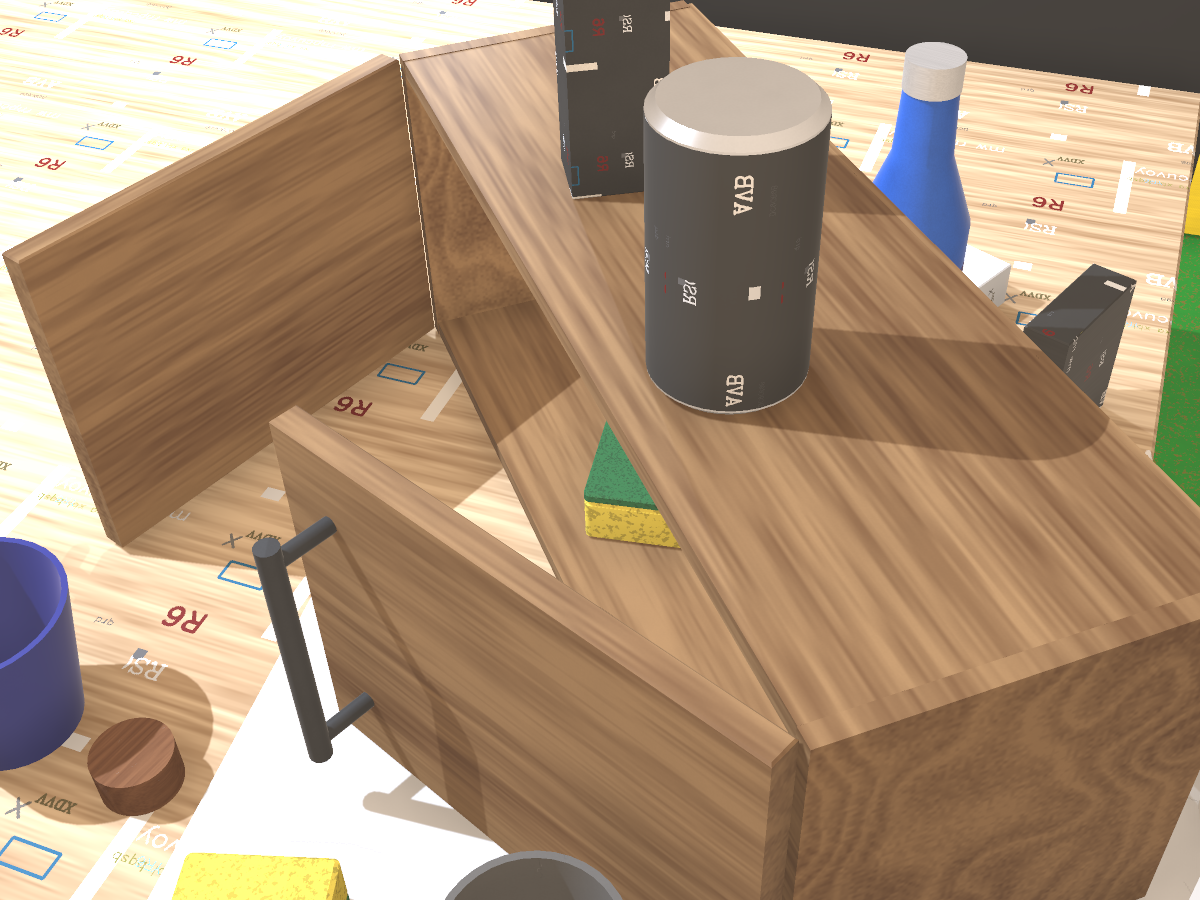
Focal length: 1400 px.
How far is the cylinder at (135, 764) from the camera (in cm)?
67.0
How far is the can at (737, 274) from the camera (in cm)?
52.3
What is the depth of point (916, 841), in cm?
49.2
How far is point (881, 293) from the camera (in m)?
0.607
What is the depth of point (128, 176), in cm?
107.7
